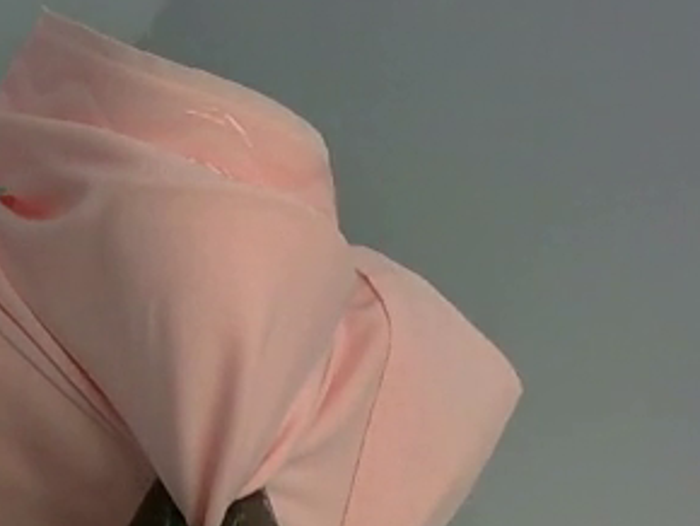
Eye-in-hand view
> The spot at pixel (652, 191) is how far from the camera?
43.1 cm.
> What's the depth of the spot at pixel (126, 283) in this frame?
Looks like 12.9 cm.
> Looking at this photo, what's the depth of the spot at pixel (488, 15)?
43.6 cm, roughly.
> Which is closest to the camera between the spot at pixel (677, 162) and the spot at pixel (305, 394)?
It's the spot at pixel (305, 394).
> Let me know the depth of the spot at pixel (25, 360).
It's 13.3 cm away.
> Please tell me the depth of the spot at pixel (199, 136) as seen from the camera.
Somewhere near 14.4 cm.
> Based on this photo, what's the distance between the spot at pixel (126, 283) and the spot at pixel (305, 394)?
Around 3.1 cm, point to point.
